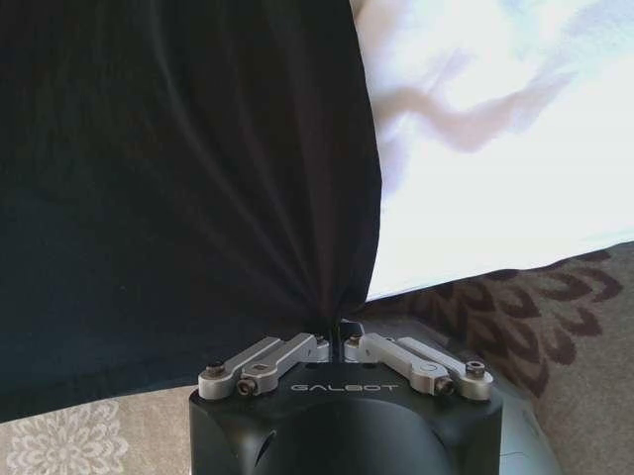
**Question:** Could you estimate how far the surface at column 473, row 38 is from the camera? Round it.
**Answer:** 20 cm

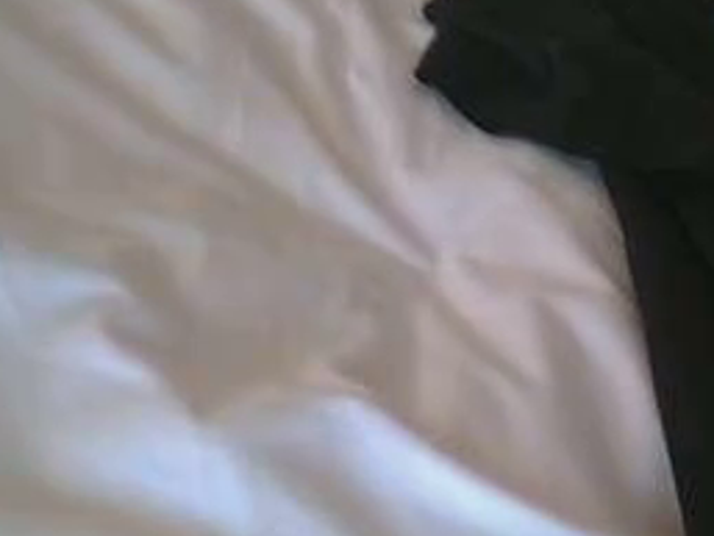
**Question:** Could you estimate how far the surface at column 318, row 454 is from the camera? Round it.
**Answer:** 31 cm

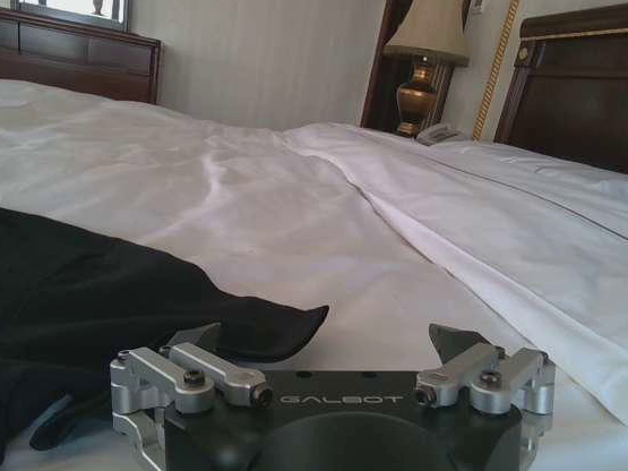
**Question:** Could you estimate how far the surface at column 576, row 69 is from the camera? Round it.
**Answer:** 156 cm

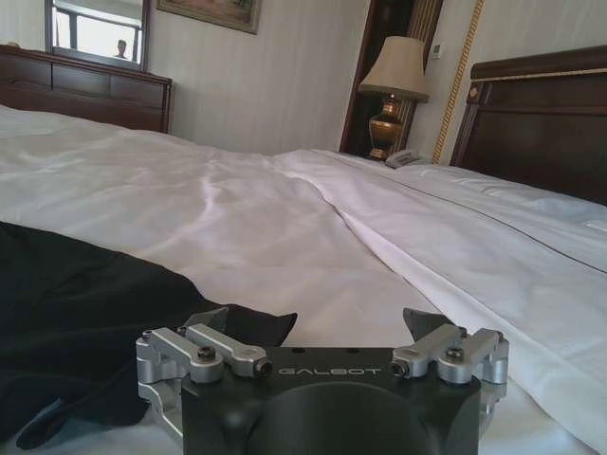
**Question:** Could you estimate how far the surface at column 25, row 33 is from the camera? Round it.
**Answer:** 263 cm

